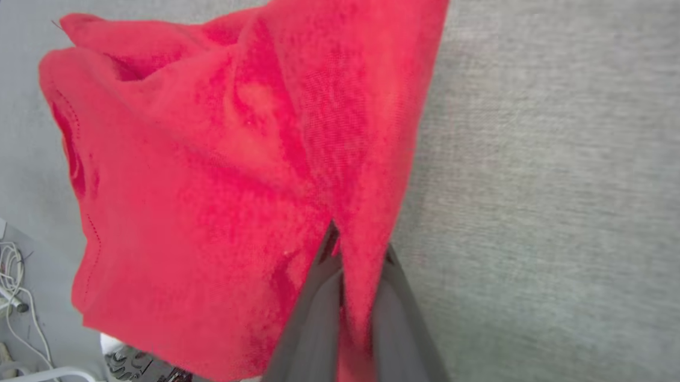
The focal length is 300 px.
Q1. From the camera, how far is the surface at (408, 264) in cm?
A1. 11.6 centimeters

Q2. How much distance separates the camera from the surface at (576, 277) in cm?
A2. 9.3 centimeters

Q3. Camera-to-surface at (652, 148) range in cm?
A3. 8.5 centimeters

